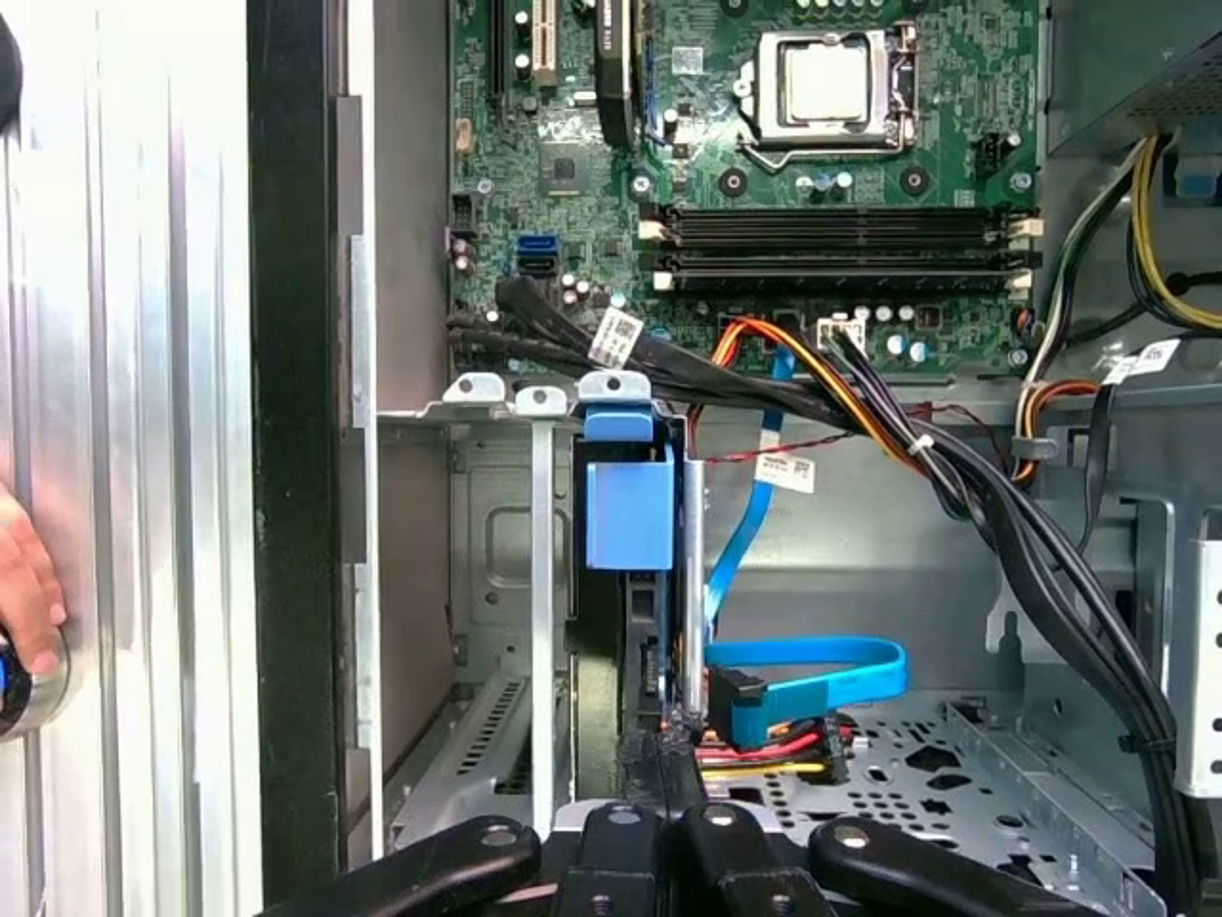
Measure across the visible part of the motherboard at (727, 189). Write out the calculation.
Real size: about 24.2 cm
Edges: (453, 189), (1035, 189)
Size in pixels = 1035 - 453 = 582 px
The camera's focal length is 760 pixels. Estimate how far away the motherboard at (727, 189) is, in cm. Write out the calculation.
Distance = focal length * real size / size in pixels = 760 * 24.2 / 582 = 31.6 cm
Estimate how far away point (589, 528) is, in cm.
18.4
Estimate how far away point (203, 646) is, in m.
0.36
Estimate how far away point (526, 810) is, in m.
0.21
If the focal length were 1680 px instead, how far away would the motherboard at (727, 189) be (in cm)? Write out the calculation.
Distance = focal length * real size / size in pixels = 1680 * 24.2 / 582 = 69.9 cm
